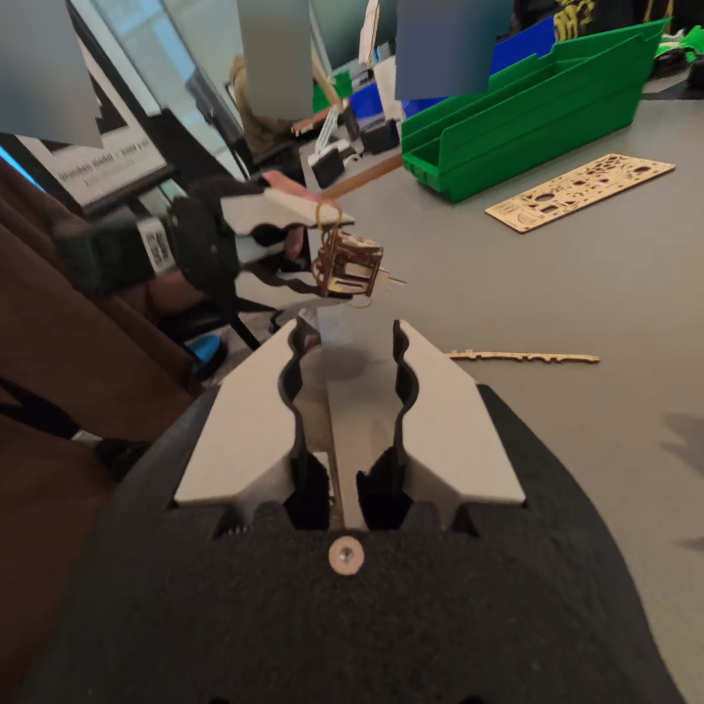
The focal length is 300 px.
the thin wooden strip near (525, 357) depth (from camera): 22.7 cm
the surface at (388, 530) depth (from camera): 18.2 cm
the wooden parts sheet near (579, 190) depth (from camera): 35.4 cm
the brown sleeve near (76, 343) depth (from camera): 22.1 cm
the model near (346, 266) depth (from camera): 19.9 cm
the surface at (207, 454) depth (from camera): 7.1 cm
